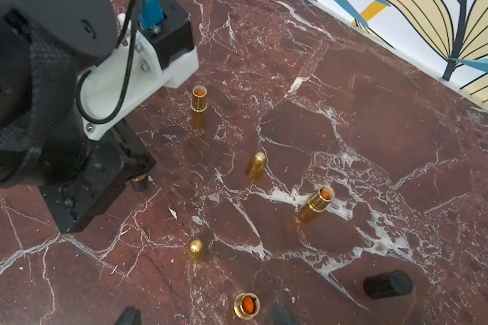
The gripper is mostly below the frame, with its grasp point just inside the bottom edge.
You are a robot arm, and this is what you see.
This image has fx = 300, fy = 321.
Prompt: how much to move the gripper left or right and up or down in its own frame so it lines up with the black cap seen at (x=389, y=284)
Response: right: 16.6 centimetres, down: 13.3 centimetres

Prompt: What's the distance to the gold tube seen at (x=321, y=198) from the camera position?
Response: about 28.7 centimetres

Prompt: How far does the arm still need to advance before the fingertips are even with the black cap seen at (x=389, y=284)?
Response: about 12.9 centimetres

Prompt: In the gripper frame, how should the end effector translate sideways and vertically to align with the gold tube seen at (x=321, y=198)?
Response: right: 11.2 centimetres, down: 7.8 centimetres

